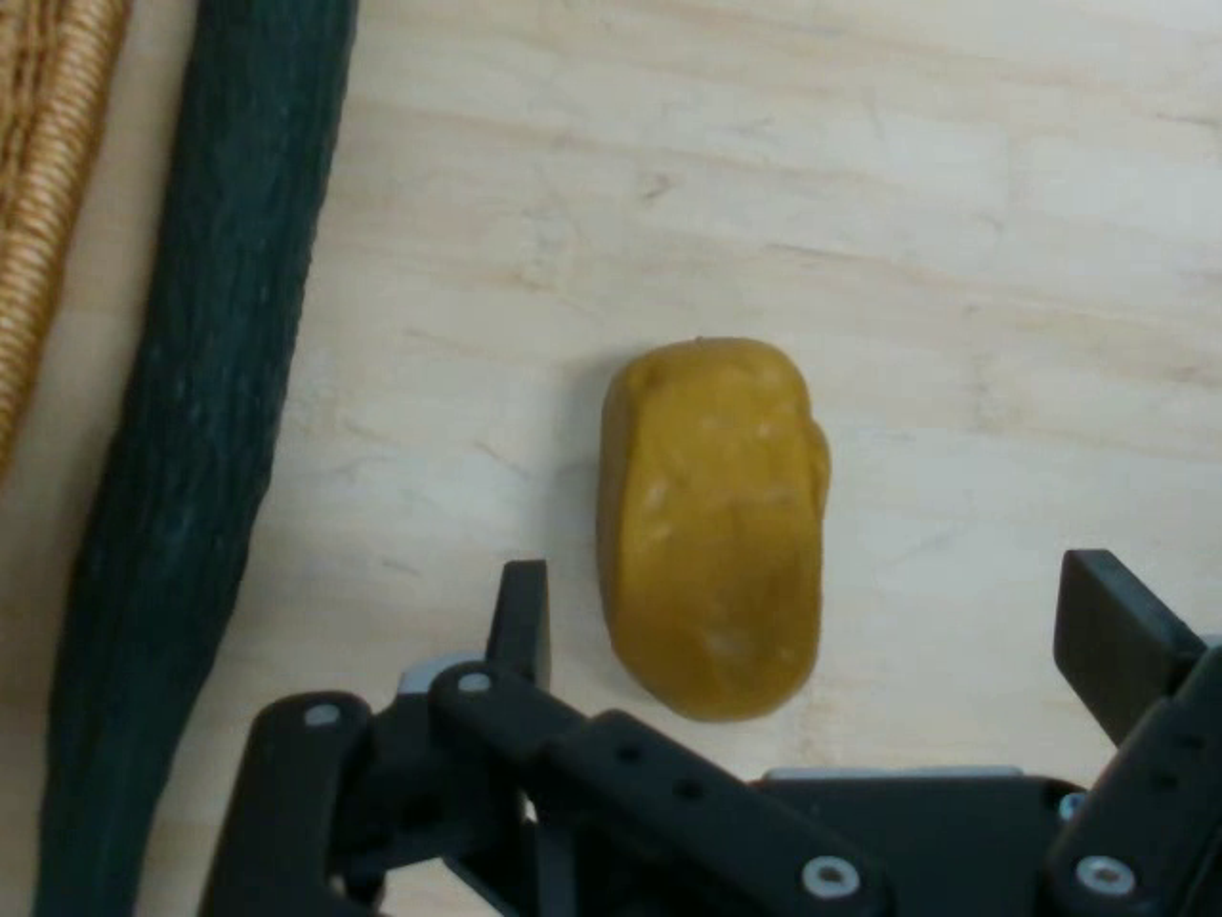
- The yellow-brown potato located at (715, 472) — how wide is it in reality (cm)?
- 5.3 cm.
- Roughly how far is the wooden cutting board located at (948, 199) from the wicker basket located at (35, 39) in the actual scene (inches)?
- 10.0 in.
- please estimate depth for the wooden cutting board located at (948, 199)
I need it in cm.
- 34.8 cm.
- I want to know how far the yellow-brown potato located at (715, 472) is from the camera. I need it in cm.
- 26.4 cm.
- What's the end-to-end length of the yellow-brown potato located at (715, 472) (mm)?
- 91 mm.
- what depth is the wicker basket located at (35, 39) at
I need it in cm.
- 29.9 cm.
